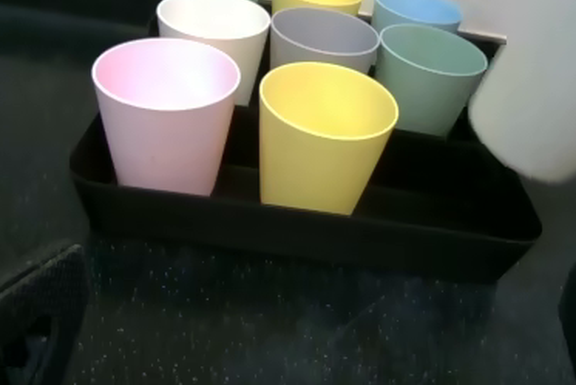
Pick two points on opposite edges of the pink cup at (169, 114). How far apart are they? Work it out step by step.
True size ≈ 7.0 cm
Edges: (99, 105), (231, 122)
Apparent size = √((231 − 99)² + (122 − 105)²) = 133 px
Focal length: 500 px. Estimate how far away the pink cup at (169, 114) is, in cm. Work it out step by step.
Depth = focal length × true size / apparent size = 500 × 7.0 / 133 = 26.3 cm
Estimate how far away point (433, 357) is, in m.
0.256
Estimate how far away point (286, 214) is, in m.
0.267
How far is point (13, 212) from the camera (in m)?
0.291
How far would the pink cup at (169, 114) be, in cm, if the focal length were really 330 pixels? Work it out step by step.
Depth = focal length × true size / apparent size = 330 × 7.0 / 133 = 17.4 cm
